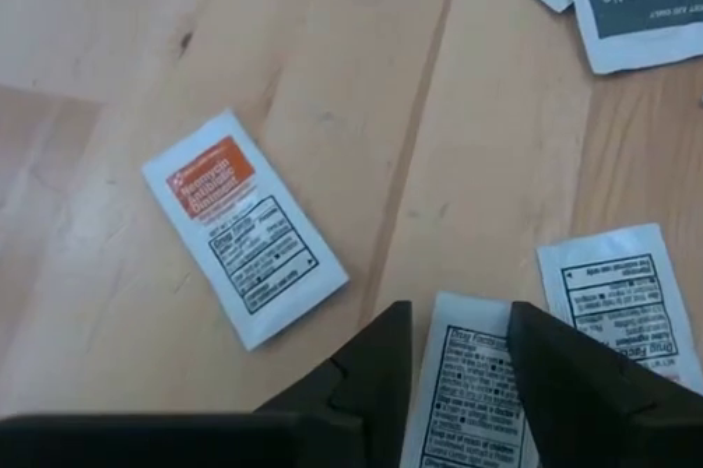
> find the forward offset of the white packet near column 266, row 259 from the fingertips along the approach axis
In cm, please. Tell me briefly.
Close to 1.3 centimetres.
> I need to line up with the white packet near column 266, row 259. How far sideways in cm? Tell me briefly.
Best guess: 5.1 centimetres to the left.
